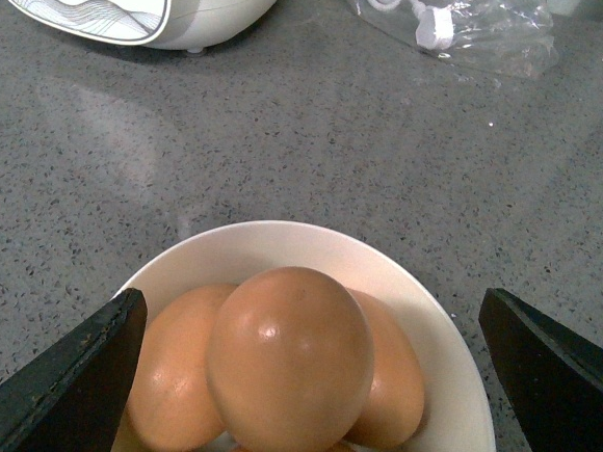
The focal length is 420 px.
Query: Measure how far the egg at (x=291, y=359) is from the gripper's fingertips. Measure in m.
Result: 0.017m
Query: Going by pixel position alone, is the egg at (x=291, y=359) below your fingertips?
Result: yes
